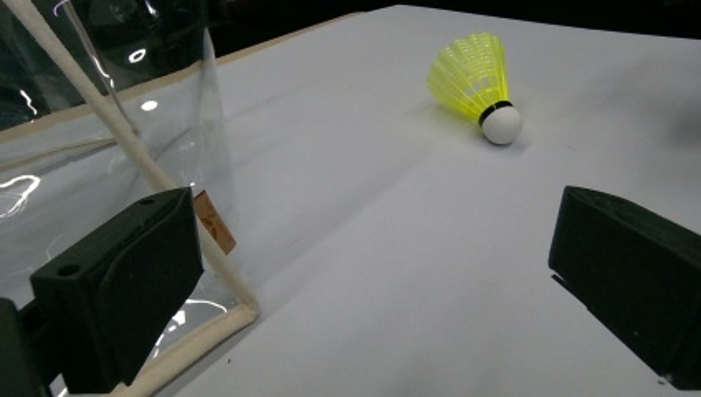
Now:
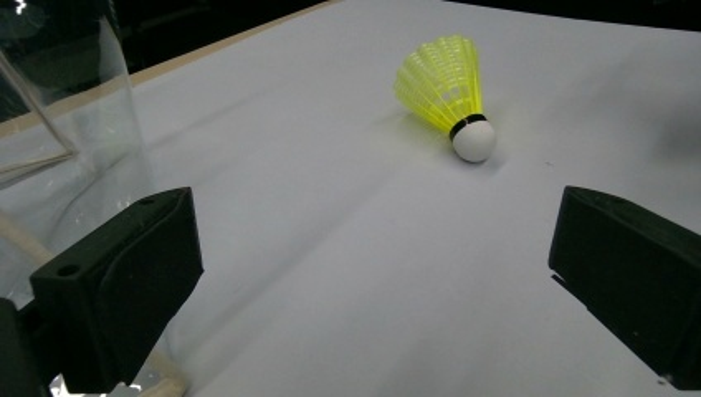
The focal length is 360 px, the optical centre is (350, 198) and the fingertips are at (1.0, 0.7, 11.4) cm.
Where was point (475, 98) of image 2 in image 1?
[502, 87]
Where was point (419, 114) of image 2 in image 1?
[449, 105]
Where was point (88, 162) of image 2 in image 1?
[150, 140]
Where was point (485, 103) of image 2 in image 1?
[511, 92]
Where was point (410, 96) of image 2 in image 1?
[443, 87]
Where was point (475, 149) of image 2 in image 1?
[502, 132]
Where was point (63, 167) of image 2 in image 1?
[127, 144]
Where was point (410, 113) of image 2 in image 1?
[440, 104]
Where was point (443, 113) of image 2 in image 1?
[474, 100]
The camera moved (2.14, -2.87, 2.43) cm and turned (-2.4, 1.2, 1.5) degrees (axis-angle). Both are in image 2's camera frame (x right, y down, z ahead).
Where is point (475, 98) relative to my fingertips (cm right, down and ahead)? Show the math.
Same point in image 1: (502, 87)
Lens distortion: small
With the camera's turn undone = (502, 87) rotated by (2.4, -1.2, -1.5) degrees = (492, 67)
Disparity in y = 67 - 98 = -31 px
Pixels from centre = 67 - 198 = -131 px
Depth = (focal length * move down - pixels from centre * move ahead) / disparity = (360 * (-2.87) - (-131) * 2.43) / (-31) = (-1033.2 - (-318.33)) / (-31) = -714.87 / (-31) = 23.1 cm
Right of the camera = (x - centre x) * depth / focal length = (475 - 350) * 23.1 / 360 = 8.0 cm
Down from the camera = (y - centre y) * depth / focal length = (98 - 198) * 23.1 / 360 = -6.4 cm
From the fingertips = (right, down, depth) - fingertips = (8.0, -6.4, 23.1) - (1.0, 0.7, 11.4) = (7.0, -7.1, 11.7) cm
Would closing now pinch that exact spot? no
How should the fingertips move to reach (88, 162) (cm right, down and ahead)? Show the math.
Same point in image 1: (150, 140)
Lens distortion: small
With the camera's turn undone = (150, 140) rotated by (2.4, -1.2, -1.5) degrees = (137, 129)
Disparity in x = 137 - 88 = 49 px
Pixels from centre = 137 - 350 = -213 px
Depth = (focal length * move right - pixels from centre * move ahead) / disparity = (360 * 2.14 - (-213) * 2.43) / 49 = (770.4 - (-517.59)) / 49 = 1287.99 / 49 = 26.3 cm
Right of the camera ≈ -19.4 cm
Down from the camera ≈ -2.7 cm
From the fingertips = (right, down, depth) - fingertips = (-19.4, -2.7, 26.3) - (1.0, 0.7, 11.4) = (-20.4, -3.4, 14.9) cm
Would closing now pinch that exact spot? no
